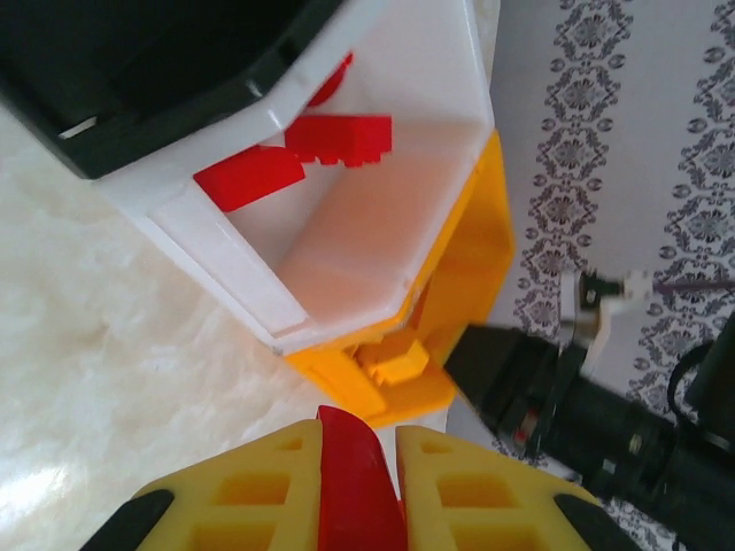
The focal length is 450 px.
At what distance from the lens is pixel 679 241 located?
1.415ft

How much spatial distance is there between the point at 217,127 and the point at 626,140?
0.450m

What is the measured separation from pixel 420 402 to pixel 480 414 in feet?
0.164

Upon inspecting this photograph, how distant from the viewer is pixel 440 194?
9.58 inches

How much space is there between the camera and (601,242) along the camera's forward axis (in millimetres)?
471

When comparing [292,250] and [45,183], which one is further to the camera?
[292,250]

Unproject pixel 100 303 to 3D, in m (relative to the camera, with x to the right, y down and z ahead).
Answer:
(-0.105, 0.010, 0.181)

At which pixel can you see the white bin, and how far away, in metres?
[230, 247], 0.166 metres

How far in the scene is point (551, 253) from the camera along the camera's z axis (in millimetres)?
501

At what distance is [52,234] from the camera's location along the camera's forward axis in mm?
163

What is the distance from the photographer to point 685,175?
421 mm

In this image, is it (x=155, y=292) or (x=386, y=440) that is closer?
(x=155, y=292)

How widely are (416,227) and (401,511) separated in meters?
0.179

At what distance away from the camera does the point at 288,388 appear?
28.8 cm

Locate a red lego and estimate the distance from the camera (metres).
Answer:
(350, 482), 0.070 metres

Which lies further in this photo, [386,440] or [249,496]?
[386,440]

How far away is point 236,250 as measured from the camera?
168 mm

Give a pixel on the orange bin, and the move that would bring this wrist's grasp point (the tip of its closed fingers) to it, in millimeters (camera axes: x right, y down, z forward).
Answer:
(477,258), offset (95, -51, 276)

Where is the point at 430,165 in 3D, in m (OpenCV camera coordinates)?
(0.040, -0.065, 0.258)

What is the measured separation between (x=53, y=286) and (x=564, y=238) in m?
0.472
